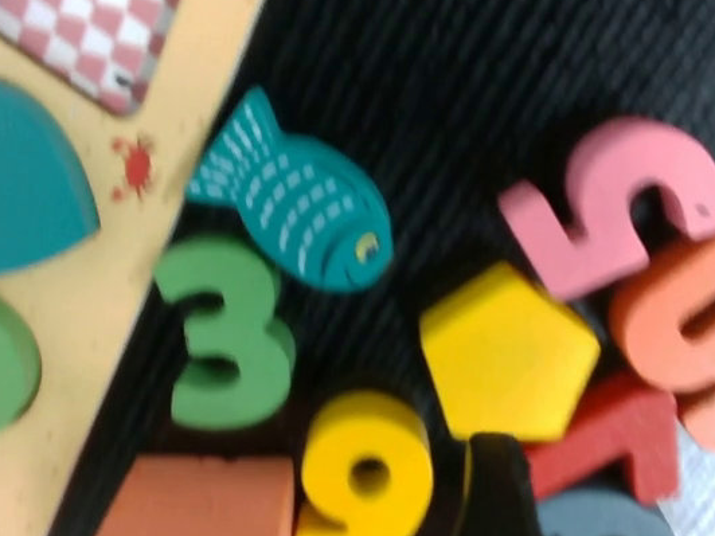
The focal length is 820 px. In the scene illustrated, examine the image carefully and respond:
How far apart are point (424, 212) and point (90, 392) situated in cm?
7.9

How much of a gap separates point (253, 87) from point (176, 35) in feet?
0.05

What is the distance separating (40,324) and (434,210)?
3.24 inches

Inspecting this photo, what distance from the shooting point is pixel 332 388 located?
0.574 ft

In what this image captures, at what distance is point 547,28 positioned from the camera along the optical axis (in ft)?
0.50

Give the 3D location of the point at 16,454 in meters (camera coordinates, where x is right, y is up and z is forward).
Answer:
(-0.072, -0.040, 0.177)

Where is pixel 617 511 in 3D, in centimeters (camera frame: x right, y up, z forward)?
(5.4, -5.1, 16.9)

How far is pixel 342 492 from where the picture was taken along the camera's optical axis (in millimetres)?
167

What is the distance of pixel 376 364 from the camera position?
0.569 ft

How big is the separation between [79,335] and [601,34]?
11.8 cm

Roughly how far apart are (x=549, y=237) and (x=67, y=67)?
9.4cm

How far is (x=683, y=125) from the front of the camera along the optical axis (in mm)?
157

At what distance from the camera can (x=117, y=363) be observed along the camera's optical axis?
0.17 meters

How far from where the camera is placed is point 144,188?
0.16m

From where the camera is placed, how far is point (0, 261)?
15.6 cm

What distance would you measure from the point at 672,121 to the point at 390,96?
0.05 meters

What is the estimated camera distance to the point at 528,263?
0.541 ft

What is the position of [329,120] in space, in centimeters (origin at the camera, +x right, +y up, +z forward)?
(-0.5, 2.9, 15.9)

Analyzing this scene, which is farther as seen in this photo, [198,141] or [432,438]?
[432,438]
